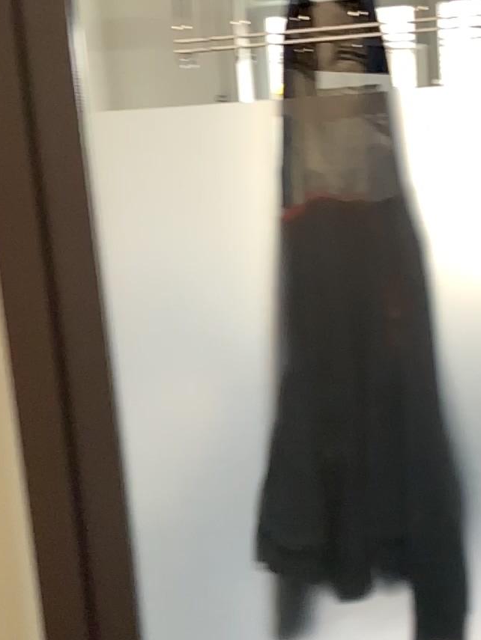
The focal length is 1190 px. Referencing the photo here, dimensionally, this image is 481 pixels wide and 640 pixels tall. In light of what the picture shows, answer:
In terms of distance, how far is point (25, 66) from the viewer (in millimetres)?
1836

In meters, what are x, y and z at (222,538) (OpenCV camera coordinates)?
(-0.03, 0.35, 1.90)

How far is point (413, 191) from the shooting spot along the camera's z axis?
1797 mm

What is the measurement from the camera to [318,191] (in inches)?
73.0

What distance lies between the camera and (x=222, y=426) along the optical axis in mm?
1879

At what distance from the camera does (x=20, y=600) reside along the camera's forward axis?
2.00 meters

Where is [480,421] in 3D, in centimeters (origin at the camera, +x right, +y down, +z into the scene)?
(37, 15, 181)

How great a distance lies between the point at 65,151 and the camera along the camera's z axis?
6.08ft

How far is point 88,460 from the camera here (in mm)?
1901

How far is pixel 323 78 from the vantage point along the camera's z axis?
185 cm

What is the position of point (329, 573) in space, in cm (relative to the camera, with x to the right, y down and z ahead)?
(14, 41, 192)

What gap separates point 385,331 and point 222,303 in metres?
0.25

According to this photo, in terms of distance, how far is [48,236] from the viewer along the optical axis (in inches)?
73.4
